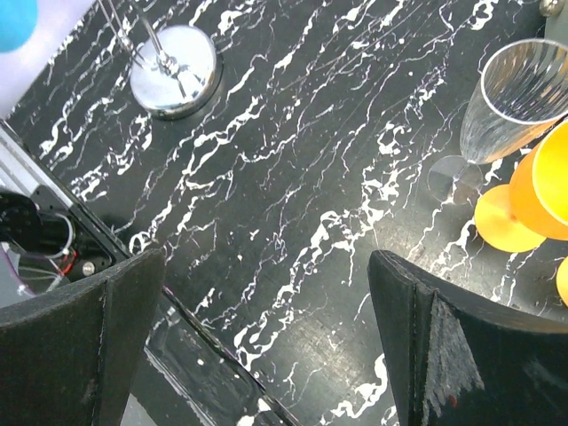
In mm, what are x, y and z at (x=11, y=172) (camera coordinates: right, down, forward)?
(-459, -74, 581)

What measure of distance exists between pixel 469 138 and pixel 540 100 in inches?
1.91

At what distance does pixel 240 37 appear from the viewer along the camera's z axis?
50.9cm

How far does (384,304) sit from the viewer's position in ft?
0.421

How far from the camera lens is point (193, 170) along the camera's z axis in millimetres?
487

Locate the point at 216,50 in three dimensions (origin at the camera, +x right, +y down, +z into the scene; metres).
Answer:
(-0.100, -0.245, 0.511)

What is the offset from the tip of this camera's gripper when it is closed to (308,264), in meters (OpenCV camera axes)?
(0.037, 0.041, 0.271)

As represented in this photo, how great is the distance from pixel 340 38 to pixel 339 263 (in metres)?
0.300

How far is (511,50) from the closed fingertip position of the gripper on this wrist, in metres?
0.197

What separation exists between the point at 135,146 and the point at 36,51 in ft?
0.975

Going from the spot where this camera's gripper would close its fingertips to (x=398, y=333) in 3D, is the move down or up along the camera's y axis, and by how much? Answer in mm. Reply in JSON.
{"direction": "down", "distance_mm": 22}

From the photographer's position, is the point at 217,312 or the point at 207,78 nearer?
the point at 217,312

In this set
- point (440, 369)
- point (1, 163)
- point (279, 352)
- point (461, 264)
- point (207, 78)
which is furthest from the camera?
point (1, 163)

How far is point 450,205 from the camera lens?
392 mm

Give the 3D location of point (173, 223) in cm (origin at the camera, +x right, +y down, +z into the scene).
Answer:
(-15.3, 0.9, 47.9)

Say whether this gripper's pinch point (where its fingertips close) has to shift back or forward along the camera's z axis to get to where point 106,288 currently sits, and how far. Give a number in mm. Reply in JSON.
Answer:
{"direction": "back", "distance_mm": 52}

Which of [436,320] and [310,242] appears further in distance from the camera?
[310,242]

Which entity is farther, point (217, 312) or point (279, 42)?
point (279, 42)

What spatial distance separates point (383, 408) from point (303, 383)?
89 millimetres

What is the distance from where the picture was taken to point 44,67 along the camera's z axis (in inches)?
23.85

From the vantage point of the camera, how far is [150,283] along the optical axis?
0.430 ft

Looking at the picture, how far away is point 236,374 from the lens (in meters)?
0.421

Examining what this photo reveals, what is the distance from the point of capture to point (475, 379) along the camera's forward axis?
2.81 inches

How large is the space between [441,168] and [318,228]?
0.522 ft

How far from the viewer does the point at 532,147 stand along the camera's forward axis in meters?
0.382

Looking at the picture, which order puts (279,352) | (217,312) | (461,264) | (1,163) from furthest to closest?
(1,163) > (217,312) > (279,352) > (461,264)

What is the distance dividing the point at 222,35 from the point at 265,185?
0.816 feet
